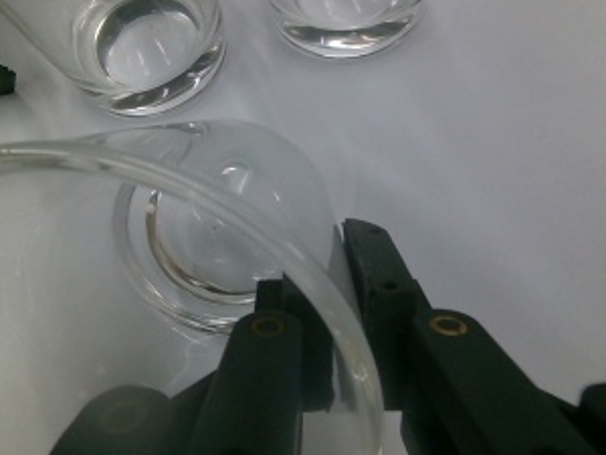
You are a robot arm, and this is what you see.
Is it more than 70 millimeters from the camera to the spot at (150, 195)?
yes
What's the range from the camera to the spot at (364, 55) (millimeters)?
I'd estimate 173 millimeters.
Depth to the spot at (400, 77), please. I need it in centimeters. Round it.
The camera is 17 centimeters from the spot at (400, 77).
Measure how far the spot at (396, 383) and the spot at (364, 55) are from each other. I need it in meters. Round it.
approx 0.13 meters
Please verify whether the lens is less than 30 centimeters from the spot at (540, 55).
yes
